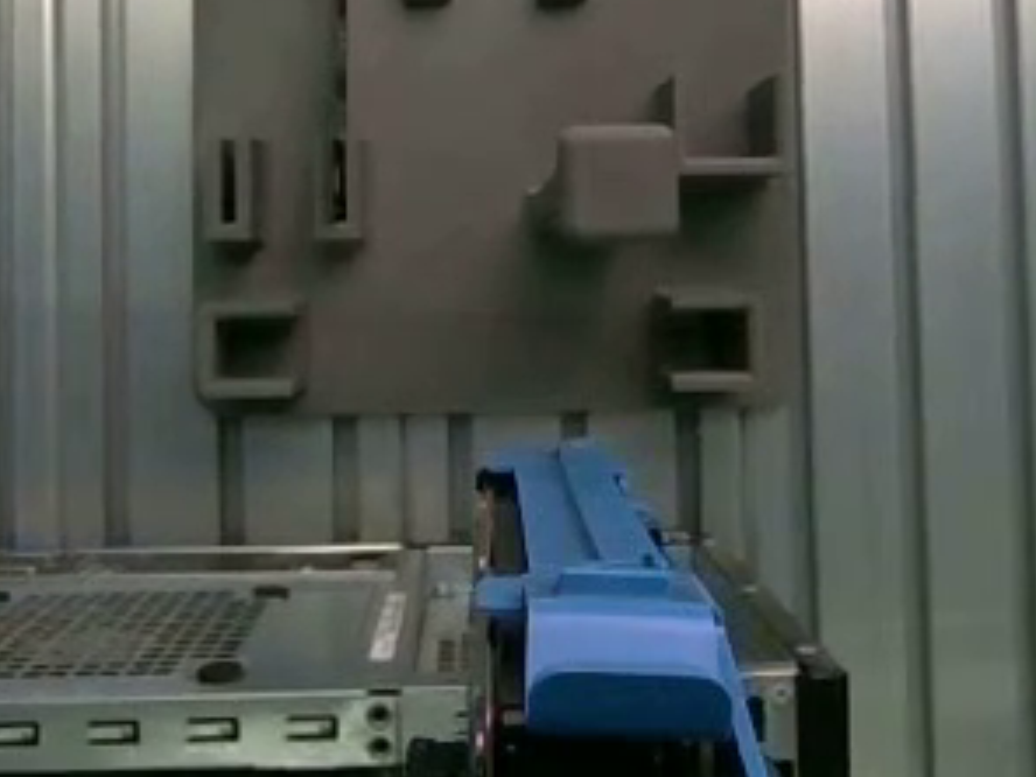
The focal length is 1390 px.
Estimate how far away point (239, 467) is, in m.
0.48
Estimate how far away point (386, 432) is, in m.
0.48
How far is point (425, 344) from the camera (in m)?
0.47
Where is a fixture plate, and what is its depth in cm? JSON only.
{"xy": [484, 92], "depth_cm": 47.7}
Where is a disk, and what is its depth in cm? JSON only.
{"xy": [603, 726], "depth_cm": 11.7}
